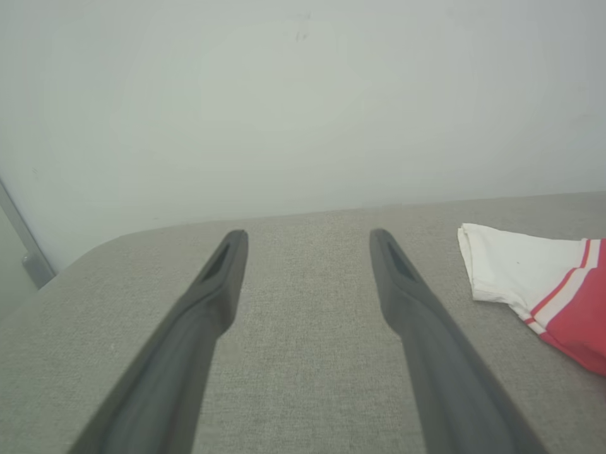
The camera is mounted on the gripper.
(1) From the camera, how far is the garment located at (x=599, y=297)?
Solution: 22.1 cm
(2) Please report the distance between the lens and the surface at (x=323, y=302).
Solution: 29.4 cm
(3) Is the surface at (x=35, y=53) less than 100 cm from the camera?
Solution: yep
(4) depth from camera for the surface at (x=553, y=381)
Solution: 19.7 cm
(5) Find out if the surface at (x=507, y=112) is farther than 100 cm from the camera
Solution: nope
